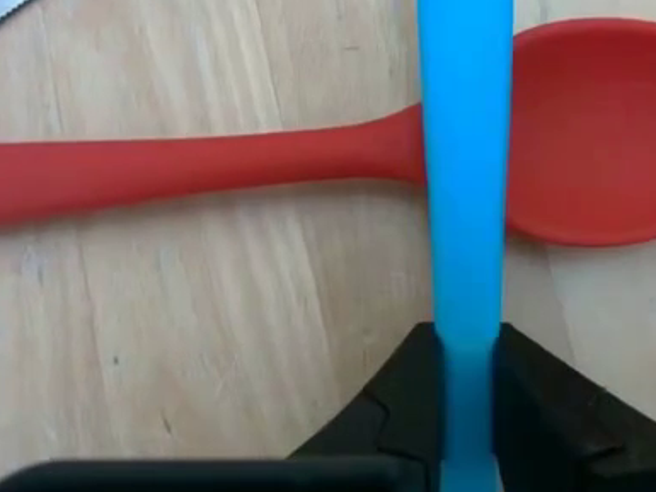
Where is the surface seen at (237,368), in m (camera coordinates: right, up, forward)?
(-0.018, -0.025, 0.114)

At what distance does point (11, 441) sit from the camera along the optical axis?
4.62 inches

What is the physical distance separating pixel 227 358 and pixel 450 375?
1.83 inches

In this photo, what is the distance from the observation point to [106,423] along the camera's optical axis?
0.379 ft

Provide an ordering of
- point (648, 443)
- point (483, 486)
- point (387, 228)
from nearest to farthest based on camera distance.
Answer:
1. point (648, 443)
2. point (483, 486)
3. point (387, 228)

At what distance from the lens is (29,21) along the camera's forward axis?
129mm

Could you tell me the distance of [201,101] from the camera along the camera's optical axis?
0.401 feet

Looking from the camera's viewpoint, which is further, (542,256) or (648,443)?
(542,256)

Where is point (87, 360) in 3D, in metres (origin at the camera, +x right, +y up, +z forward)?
(-0.047, -0.023, 0.118)

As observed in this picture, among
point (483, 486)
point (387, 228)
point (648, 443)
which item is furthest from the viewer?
point (387, 228)

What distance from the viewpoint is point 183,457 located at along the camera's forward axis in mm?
113

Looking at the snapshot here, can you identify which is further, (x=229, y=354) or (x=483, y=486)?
(x=229, y=354)

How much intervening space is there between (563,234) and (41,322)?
0.105 m

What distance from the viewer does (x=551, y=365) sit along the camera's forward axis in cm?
8.0

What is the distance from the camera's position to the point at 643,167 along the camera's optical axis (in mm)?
100

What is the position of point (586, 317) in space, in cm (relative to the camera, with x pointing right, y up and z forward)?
(5.3, -1.5, 10.7)

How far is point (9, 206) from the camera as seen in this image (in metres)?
0.116

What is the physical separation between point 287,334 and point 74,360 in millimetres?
43

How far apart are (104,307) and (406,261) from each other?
2.43 inches

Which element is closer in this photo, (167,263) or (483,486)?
(483,486)

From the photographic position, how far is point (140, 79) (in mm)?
124

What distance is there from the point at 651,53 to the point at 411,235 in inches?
2.31

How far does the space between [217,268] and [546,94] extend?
0.074m
